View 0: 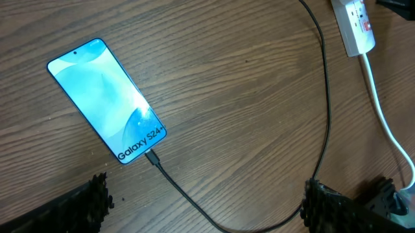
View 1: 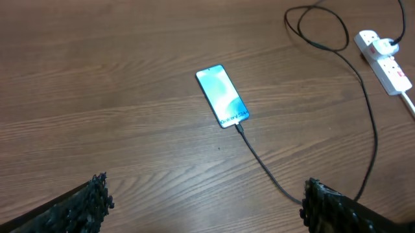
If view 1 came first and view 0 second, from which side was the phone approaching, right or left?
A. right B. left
A.
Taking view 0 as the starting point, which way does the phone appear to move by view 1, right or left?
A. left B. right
B.
